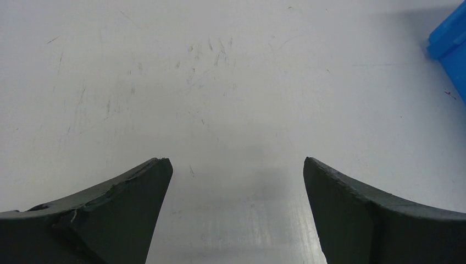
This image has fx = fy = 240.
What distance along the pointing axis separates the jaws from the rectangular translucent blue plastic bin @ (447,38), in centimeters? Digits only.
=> 14.1
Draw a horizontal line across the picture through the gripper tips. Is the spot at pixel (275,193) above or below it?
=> below
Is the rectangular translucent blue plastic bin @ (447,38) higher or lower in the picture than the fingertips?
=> higher
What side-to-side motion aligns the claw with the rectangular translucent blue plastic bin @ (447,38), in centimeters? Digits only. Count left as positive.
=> -20.9
